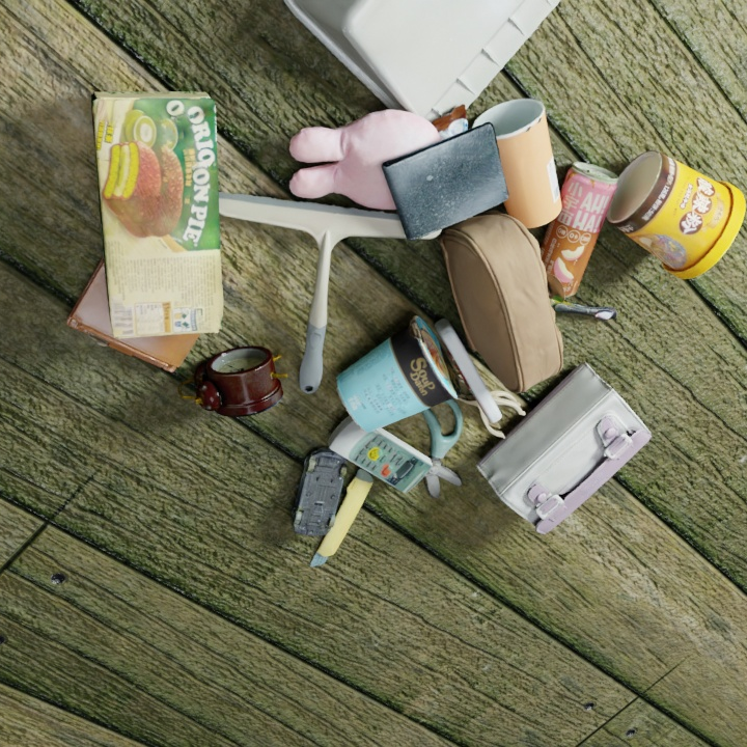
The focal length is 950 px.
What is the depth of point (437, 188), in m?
0.974
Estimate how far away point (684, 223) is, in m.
1.022
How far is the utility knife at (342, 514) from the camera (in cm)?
125.2
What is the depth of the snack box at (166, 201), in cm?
95.3
